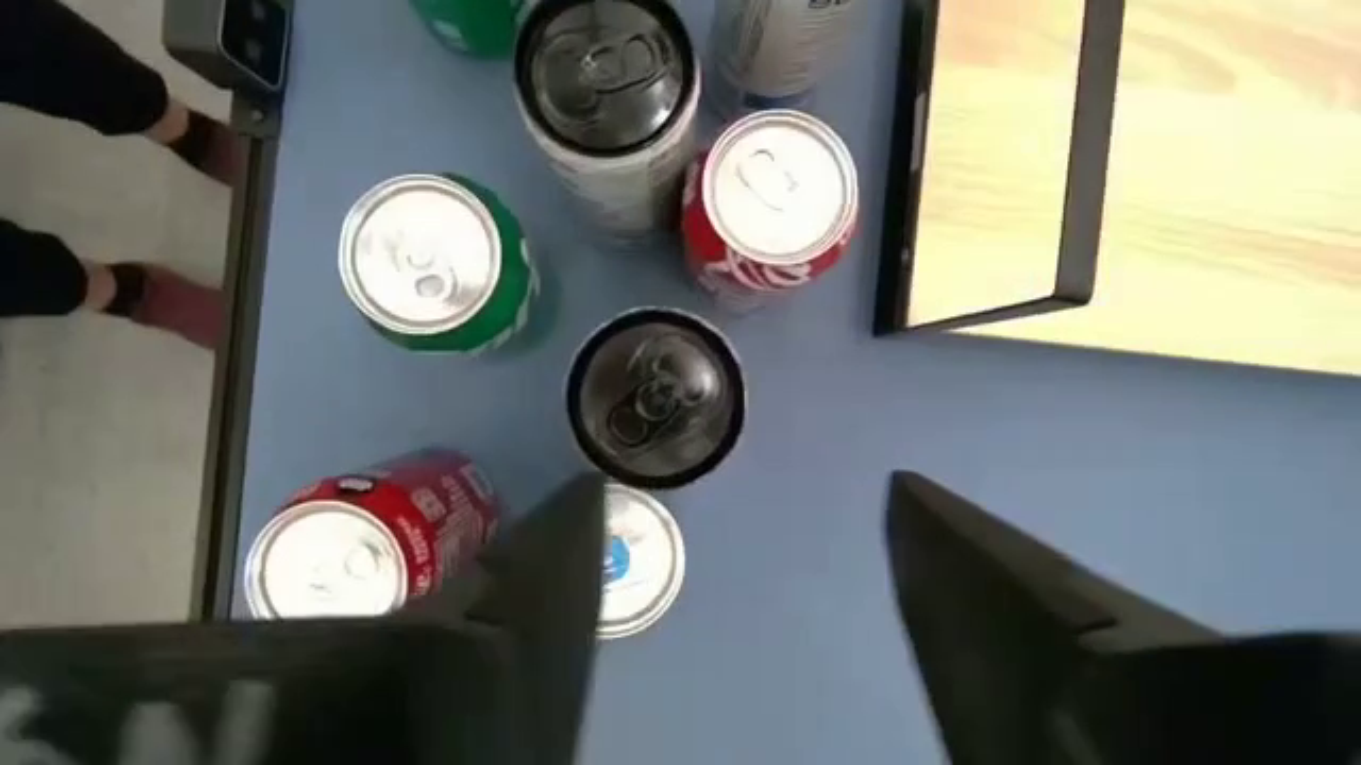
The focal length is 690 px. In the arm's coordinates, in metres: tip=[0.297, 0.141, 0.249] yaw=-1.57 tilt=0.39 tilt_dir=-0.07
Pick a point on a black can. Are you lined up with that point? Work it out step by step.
Black can: at (653, 398)
Going straight down, the gripper lands at: (716, 459)
Gap right in the picture ~ -0.019 m
Gap up in the picture ~ 0.018 m
Picture right, in the arm's axes = (cos(yaw), sin(yaw)) = (cos(-1.57), sin(-1.57)) = (0.001, -1.000)
Picture up, in the arm's axes = (-sin(yaw), cos(yaw)) = (1.000, 0.001)
Move = gap right * picture right + gap up * picture up = -0.019 * (0.001, -1.000) + 0.018 * (1.000, 0.001) = (0.018, 0.019) m
Target = tip + move = (0.297, 0.141) + (0.018, 0.019) = (0.315, 0.160) m
Distance to move = sqrt(0.018**2 + 0.019**2) = 0.026 m
Lined up (within 0.02 m)? 0.026 >= 0.02, so no
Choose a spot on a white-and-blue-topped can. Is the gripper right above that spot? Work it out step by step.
White-and-blue-topped can: at (634, 557)
Going straight down, the gripper lands at: (716, 459)
Gap right in the picture ~ -0.025 m
Gap up in the picture ~ -0.031 m
Picture right, in the arm's axes = (cos(yaw), sin(yaw)) = (cos(-1.57), sin(-1.57)) = (0.001, -1.000)
Picture up, in the arm's axes = (-sin(yaw), cos(yaw)) = (1.000, 0.001)
Move = gap right * picture right + gap up * picture up = -0.025 * (0.001, -1.000) + (-0.031) * (1.000, 0.001) = (-0.031, 0.025) m
Target = tip + move = (0.297, 0.141) + (-0.031, 0.025) = (0.266, 0.166) m
Distance to move = sqrt((-0.031)**2 + 0.025**2) = 0.040 m
Lined up (within 0.02 m)? 0.040 >= 0.02, so no
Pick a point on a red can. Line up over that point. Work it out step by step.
Red can: at (770, 196)
Going straight down, the gripper lands at: (716, 459)
Gap right in the picture ~ 0.021 m
Gap up in the picture ~ 0.088 m
Picture right, in the arm's axes = (cos(yaw), sin(yaw)) = (cos(-1.57), sin(-1.57)) = (0.001, -1.000)
Picture up, in the arm's axes = (-sin(yaw), cos(yaw)) = (1.000, 0.001)
Move = gap right * picture right + gap up * picture up = 0.021 * (0.001, -1.000) + 0.088 * (1.000, 0.001) = (0.088, -0.021) m
Target = tip + move = (0.297, 0.141) + (0.088, -0.021) = (0.385, 0.120) m
Distance to move = sqrt(0.088**2 + (-0.021)**2) = 0.090 m
Lined up before the move (within 0.02 m)? 0.090 >= 0.02, so no
